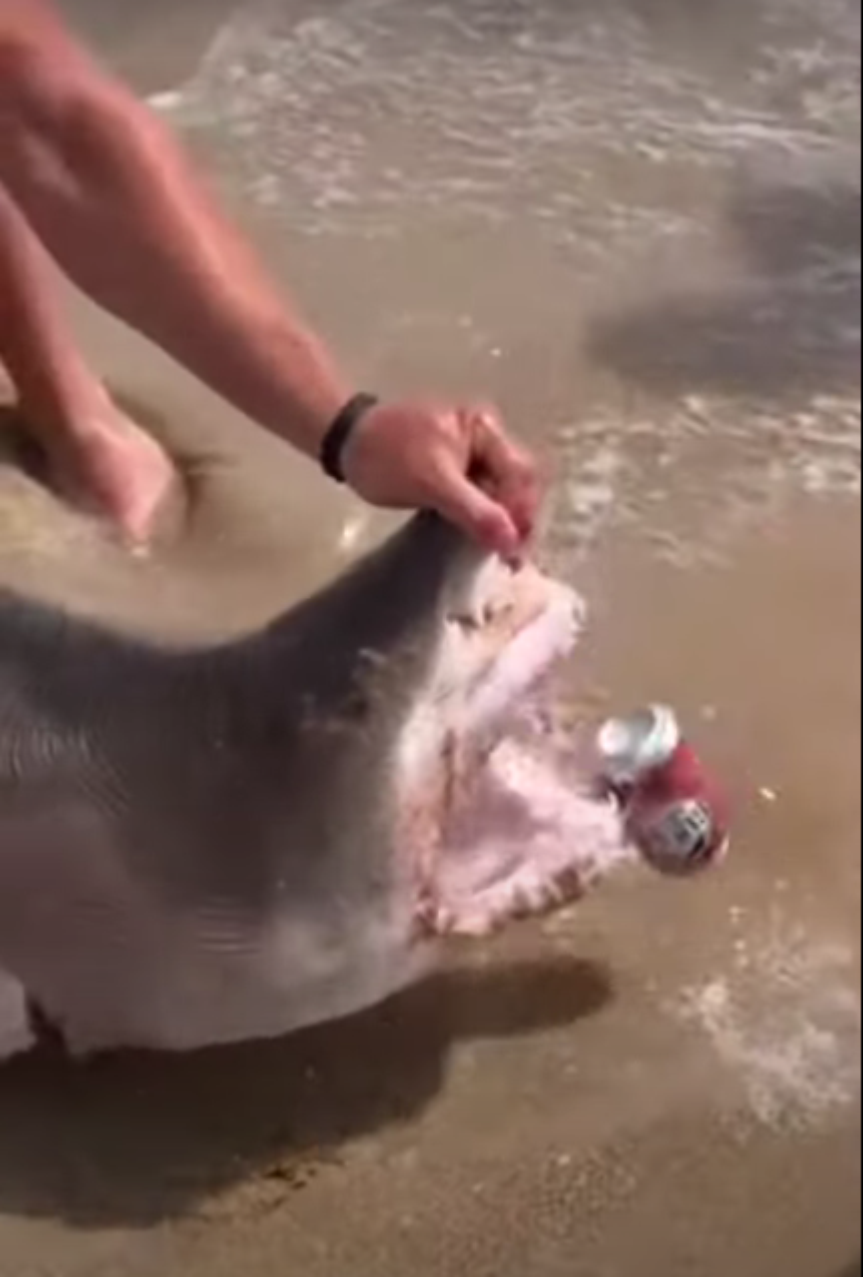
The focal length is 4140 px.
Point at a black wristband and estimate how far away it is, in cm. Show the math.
Pixel: (343, 435)
Edges: (325, 473), (363, 395)
Size in the image = sqrt((363 - 325)^2 + (473 - 395)^2) = 87 px
Real size ≈ 5.6 cm
Depth = focal length * real size / size in the image = 4140 * 5.6 / 87 = 266.5 cm
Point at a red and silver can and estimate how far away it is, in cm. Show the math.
Pixel: (663, 791)
Edges: (623, 719), (703, 867)
Size in the image = sqrt((703 - 623)^2 + (867 - 719)^2) = 168 px
Real size ≈ 11.9 cm
Depth = focal length * real size / size in the image = 4140 * 11.9 / 168 = 293.2 cm
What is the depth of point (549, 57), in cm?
360.3
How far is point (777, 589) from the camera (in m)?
3.236
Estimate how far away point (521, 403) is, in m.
3.256
